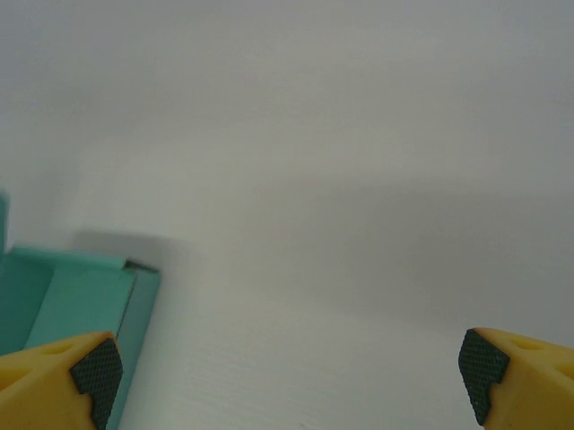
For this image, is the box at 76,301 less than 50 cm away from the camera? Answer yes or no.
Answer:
Yes
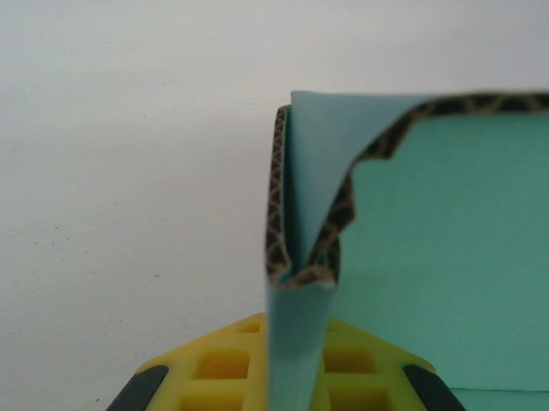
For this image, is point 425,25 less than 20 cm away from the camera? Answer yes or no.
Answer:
No
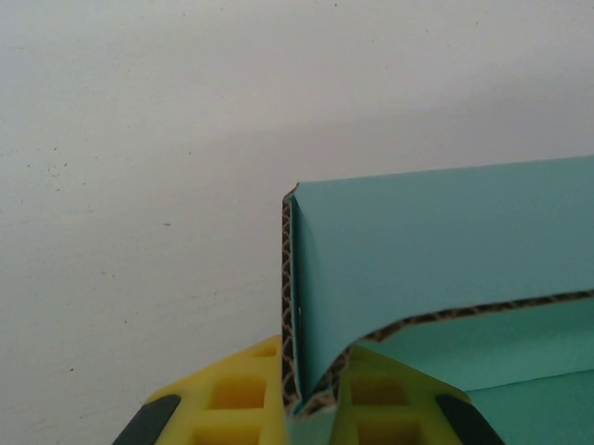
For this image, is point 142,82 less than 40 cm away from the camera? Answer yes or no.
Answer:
Yes
